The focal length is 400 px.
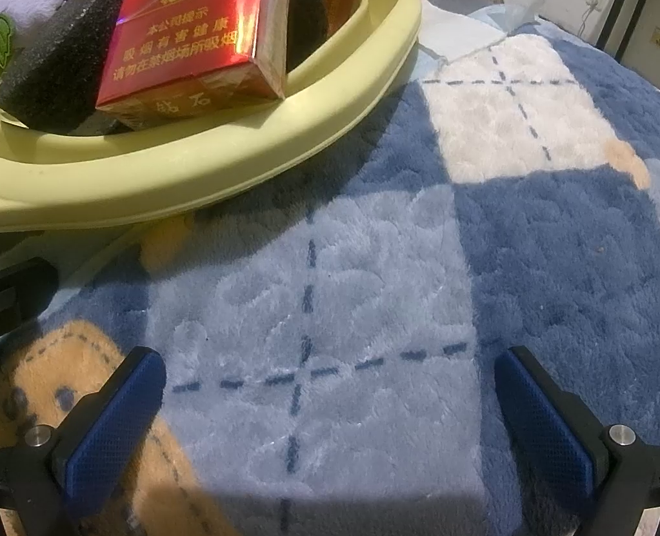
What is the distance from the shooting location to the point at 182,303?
14.5 cm

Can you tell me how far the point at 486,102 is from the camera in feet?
0.73

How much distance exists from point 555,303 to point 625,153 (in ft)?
0.47

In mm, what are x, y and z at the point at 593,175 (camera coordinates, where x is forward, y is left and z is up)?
(191, -155, 51)

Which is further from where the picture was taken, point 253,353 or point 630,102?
point 630,102

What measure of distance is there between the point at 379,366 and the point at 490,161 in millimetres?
127

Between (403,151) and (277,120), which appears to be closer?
(277,120)

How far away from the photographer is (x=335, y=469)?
12.1cm

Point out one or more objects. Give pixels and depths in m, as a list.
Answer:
- fleecy blue plaid blanket [488,197]: 0.182 m

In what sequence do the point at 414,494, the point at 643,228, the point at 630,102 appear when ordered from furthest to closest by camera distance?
the point at 630,102 → the point at 643,228 → the point at 414,494

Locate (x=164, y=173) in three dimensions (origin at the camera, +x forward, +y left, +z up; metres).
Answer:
(0.126, 0.057, 0.032)

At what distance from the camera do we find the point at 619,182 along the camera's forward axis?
18.9 cm

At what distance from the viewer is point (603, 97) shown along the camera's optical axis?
0.779 ft

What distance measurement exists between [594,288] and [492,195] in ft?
0.22

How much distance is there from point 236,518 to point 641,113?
0.37 metres

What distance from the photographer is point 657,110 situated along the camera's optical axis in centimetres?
24.0

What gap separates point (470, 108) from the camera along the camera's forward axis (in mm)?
217

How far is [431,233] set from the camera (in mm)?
171
